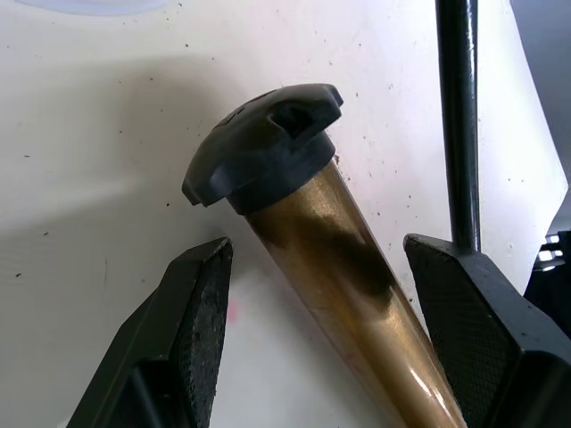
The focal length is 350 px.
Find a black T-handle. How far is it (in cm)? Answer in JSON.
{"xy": [265, 144], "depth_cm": 7.7}
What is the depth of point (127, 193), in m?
0.09
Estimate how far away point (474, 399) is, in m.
0.07
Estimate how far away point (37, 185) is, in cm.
8.0
